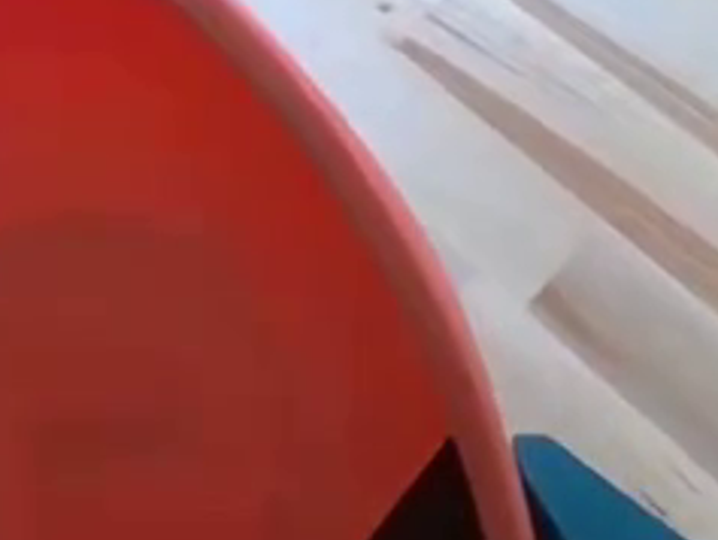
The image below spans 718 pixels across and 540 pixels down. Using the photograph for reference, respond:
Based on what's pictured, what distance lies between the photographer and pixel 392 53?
1.352 ft

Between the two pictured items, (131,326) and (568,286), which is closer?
(131,326)

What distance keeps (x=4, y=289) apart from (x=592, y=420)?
25.2 cm

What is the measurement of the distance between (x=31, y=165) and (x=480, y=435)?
82 mm

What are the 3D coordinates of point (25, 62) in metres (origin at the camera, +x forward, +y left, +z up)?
(0.127, 0.042, 0.026)

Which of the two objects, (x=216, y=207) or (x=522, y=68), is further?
(x=522, y=68)

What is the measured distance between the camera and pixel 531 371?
36.1cm

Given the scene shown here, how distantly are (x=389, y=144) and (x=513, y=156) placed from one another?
5.1cm

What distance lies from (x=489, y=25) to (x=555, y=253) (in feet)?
0.329

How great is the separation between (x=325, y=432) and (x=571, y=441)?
23.8cm

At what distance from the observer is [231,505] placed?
5.48 inches

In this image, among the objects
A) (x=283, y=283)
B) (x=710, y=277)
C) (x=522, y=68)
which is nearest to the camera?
(x=283, y=283)

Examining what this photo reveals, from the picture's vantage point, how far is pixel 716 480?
13.06 inches

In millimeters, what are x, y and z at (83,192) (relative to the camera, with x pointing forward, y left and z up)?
(135, 37, 10)

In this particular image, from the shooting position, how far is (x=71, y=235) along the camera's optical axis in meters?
0.138

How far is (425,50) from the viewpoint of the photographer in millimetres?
408

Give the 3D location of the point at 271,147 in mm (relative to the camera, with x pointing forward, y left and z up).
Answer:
(121, 10, 15)

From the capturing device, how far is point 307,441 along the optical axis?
13.2 cm

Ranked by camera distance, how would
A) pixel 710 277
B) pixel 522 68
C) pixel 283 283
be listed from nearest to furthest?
1. pixel 283 283
2. pixel 710 277
3. pixel 522 68

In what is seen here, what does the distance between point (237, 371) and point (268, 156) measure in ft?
0.103

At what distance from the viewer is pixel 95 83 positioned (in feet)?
0.414

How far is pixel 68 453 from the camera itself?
14.6 cm
